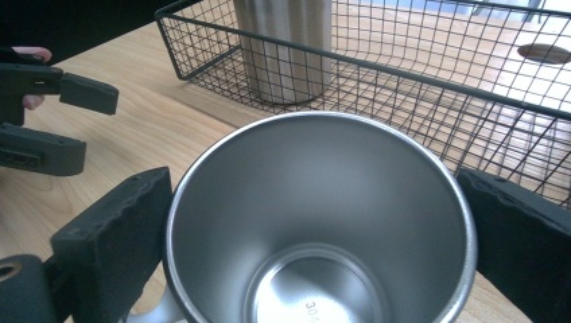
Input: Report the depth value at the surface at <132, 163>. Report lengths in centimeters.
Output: 25.5 centimeters
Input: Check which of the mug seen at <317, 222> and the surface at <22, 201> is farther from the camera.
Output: the surface at <22, 201>
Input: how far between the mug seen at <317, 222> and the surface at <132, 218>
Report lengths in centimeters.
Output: 7.1 centimeters
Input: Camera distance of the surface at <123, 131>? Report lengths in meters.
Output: 0.292 meters
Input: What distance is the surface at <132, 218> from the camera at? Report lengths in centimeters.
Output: 6.7 centimeters
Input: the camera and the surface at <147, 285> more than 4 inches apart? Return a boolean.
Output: true
